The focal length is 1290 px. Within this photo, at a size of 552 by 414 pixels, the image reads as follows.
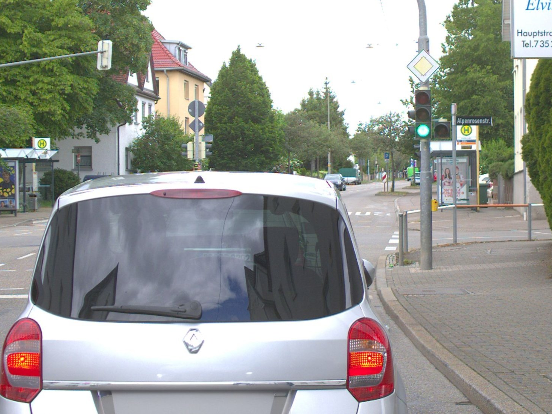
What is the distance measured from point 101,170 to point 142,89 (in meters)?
6.62

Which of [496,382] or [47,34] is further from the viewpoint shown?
[47,34]

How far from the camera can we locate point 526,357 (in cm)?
1068

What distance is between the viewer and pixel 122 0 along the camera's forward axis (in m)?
67.6

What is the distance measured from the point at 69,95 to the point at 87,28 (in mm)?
4741

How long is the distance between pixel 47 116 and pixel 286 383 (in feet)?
195

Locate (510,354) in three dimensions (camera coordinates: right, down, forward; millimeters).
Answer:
(1971, 1232, 10855)

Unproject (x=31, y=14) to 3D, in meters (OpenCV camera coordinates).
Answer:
(-12.04, -9.41, 63.21)

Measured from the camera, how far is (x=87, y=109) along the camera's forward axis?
214 feet

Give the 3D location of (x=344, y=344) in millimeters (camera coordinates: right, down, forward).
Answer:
(253, 508, 4797)

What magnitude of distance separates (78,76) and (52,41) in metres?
2.38

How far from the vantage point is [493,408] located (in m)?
8.47

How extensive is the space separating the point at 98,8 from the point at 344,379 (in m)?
65.3

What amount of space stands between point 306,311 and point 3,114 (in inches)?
1898

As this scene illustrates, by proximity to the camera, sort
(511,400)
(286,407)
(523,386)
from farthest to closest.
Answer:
(523,386) → (511,400) → (286,407)

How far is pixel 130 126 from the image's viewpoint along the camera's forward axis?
79.1 metres

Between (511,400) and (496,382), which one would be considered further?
(496,382)

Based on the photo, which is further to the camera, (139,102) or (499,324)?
(139,102)

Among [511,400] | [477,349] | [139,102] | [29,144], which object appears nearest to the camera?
[511,400]

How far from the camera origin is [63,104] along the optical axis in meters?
61.7

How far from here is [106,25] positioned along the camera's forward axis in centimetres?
6695

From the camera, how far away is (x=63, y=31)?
63.3 meters

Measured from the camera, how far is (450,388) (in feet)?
31.5
